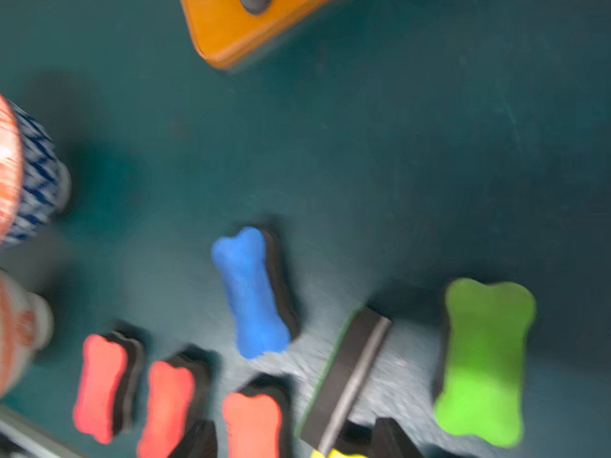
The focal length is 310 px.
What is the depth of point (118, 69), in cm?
25.0
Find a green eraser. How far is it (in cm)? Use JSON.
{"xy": [490, 311], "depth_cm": 14.8}
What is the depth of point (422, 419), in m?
0.178
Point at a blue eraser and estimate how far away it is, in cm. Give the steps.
Pixel: (240, 252)
Opposite edges: (227, 299), (272, 287)
Apparent size = sqrt((272 - 227)^2 + (299 - 287)^2) = 47 px
Real size ≈ 2.9 cm
Depth = focal length * real size / apparent size = 310 * 2.9 / 47 = 19.1 cm
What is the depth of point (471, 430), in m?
0.151
